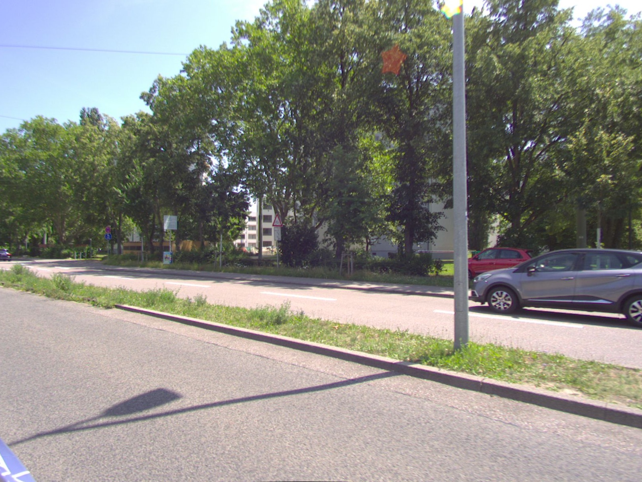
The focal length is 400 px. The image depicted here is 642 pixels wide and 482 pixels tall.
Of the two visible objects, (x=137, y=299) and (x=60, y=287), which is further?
(x=60, y=287)

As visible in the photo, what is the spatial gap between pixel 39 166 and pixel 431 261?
52561 millimetres

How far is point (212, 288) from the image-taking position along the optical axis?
13938mm

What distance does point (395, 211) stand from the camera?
2189 centimetres

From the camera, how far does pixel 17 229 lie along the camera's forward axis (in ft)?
231

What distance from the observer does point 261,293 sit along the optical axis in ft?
42.1

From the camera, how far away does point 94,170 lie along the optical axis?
44.7 m

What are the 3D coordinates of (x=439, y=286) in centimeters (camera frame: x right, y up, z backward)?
(444, -166, -1525)

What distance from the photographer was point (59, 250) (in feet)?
173

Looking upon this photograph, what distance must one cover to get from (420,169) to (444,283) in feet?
25.1

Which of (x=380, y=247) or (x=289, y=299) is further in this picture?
(x=380, y=247)

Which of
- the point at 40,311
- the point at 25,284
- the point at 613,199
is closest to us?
the point at 40,311

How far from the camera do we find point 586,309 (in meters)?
8.68

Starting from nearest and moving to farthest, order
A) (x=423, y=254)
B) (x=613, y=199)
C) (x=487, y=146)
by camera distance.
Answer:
1. (x=613, y=199)
2. (x=487, y=146)
3. (x=423, y=254)

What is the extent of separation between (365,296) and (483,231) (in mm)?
43161

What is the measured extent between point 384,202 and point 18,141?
5775 cm

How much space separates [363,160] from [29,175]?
49612 mm

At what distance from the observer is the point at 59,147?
54090mm

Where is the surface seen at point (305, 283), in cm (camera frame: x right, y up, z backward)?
(-65, -174, -1682)

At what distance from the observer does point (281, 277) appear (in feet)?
63.4

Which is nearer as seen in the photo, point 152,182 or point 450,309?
point 450,309

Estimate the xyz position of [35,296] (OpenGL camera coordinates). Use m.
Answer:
(-8.14, -1.54, -11.11)

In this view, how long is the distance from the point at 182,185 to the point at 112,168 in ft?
26.4
